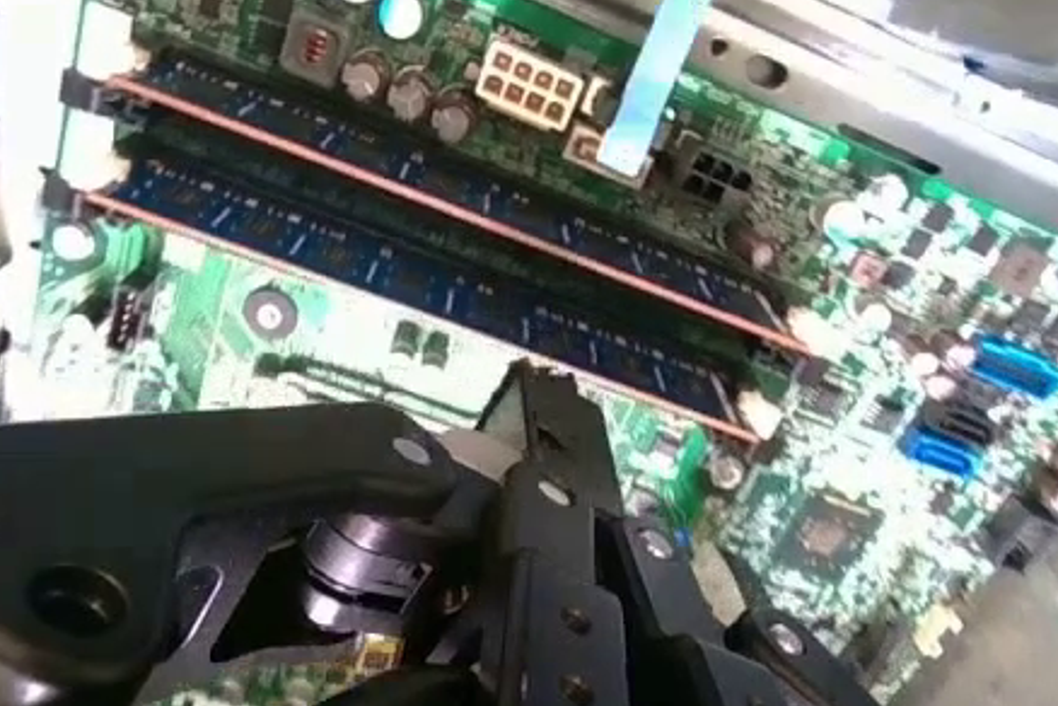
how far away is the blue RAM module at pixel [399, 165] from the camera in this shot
17.5 centimeters.

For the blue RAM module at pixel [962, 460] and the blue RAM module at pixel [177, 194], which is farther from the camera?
The blue RAM module at pixel [962, 460].

